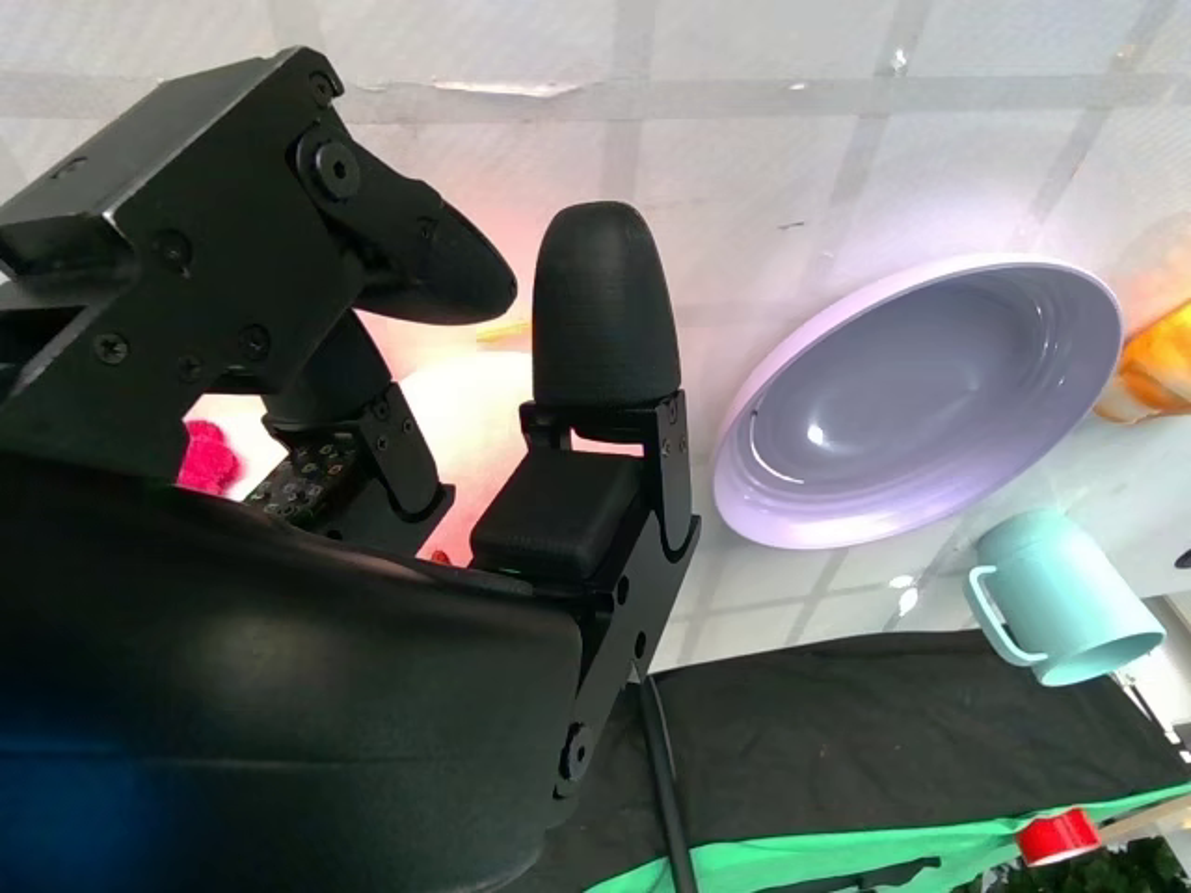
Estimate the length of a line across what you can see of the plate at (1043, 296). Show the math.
Physical size ≈ 19.1 cm
Edge pixels: (715, 497), (1113, 298)
Apparent size = √((1113 - 715)² + (497 - 298)²) = 445 px
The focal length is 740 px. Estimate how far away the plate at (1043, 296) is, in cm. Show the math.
Depth = focal length · physical size / apparent size = 740 · 19.1 / 445 = 31.8 cm
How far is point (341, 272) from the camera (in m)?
0.089
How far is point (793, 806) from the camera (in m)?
0.899
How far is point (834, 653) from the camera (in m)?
1.044
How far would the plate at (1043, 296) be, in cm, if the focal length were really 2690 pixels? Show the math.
Depth = focal length · physical size / apparent size = 2690 · 19.1 / 445 = 115.5 cm
